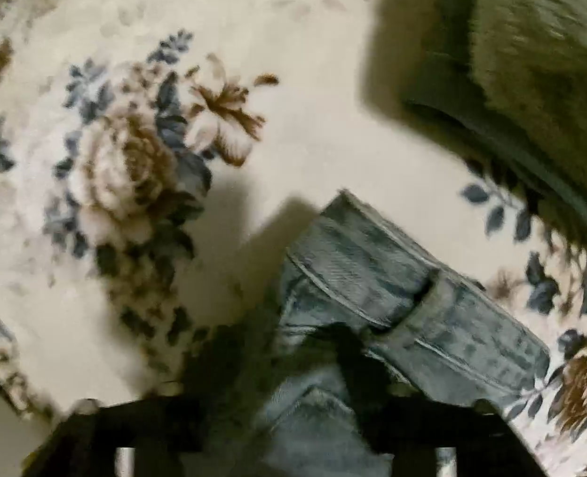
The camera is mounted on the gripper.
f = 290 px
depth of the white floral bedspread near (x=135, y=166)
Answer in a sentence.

The depth is 19 cm.

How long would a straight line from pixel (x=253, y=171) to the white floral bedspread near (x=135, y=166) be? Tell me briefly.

Close to 9 cm.

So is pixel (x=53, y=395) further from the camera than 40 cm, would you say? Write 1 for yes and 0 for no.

0

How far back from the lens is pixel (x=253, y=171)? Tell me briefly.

Estimated at 19 cm.

